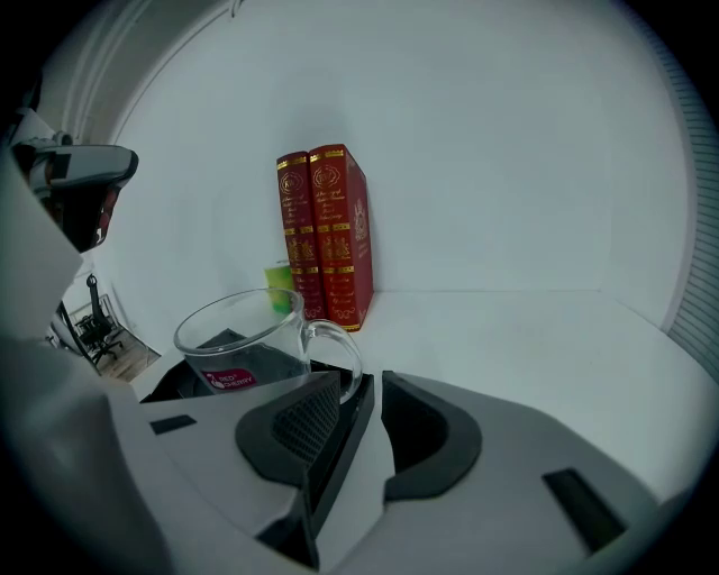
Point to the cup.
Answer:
(243, 344)

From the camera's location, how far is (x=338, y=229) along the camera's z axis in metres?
0.231

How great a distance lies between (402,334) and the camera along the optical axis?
0.900 ft

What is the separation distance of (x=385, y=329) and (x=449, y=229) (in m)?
0.266

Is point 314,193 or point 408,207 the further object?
point 408,207

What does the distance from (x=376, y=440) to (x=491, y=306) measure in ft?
1.131

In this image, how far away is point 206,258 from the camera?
0.489 metres

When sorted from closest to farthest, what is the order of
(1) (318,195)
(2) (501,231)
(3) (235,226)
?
(1) (318,195) < (2) (501,231) < (3) (235,226)

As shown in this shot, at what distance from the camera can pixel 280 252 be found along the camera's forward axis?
0.437 m

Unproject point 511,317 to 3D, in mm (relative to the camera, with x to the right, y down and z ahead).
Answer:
(299, 61, 267)

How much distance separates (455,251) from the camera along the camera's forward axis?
0.364 metres

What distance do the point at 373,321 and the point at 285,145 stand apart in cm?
46.8

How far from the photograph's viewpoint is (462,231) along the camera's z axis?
34.5 cm

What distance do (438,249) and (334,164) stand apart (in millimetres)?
290

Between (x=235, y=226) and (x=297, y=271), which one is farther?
(x=235, y=226)

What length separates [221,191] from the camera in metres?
0.391

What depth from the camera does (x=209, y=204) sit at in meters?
0.411

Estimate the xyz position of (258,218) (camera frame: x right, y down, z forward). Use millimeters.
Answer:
(-280, -189, 410)
